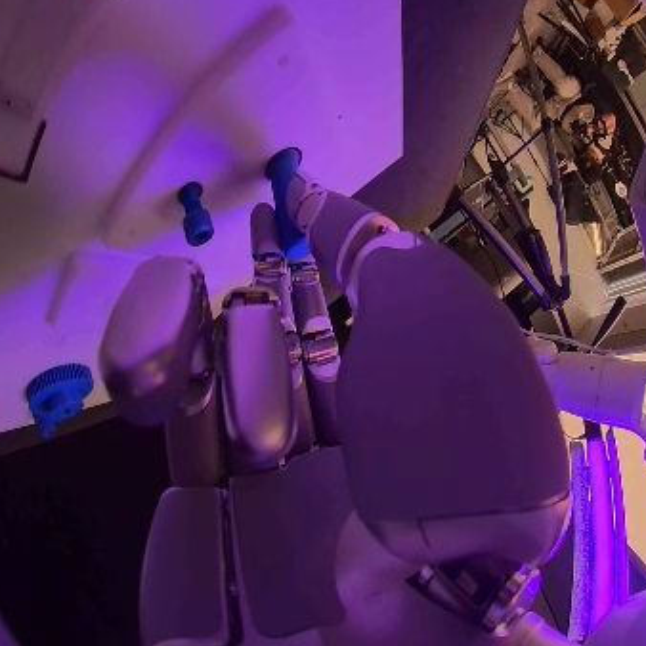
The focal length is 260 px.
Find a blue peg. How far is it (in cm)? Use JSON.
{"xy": [197, 211], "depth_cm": 9.7}
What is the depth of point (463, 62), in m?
0.156
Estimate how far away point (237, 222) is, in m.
0.147
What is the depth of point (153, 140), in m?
0.072
